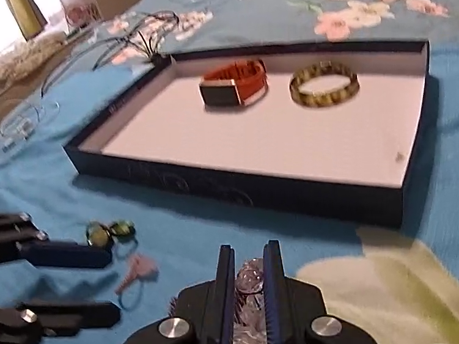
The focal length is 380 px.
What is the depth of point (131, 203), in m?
0.282
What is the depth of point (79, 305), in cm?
16.8
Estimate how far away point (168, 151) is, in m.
0.322
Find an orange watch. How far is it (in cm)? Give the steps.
Position in the image: (238, 84)
Edge pixels: (199, 86), (266, 82)
Size in the image = √((266 - 199)² + (86 - 82)²) = 67 px
Actual size ≈ 6.3 cm
Depth = focal length · actual size / size in the image = 380 · 6.3 / 67 = 35.7 cm
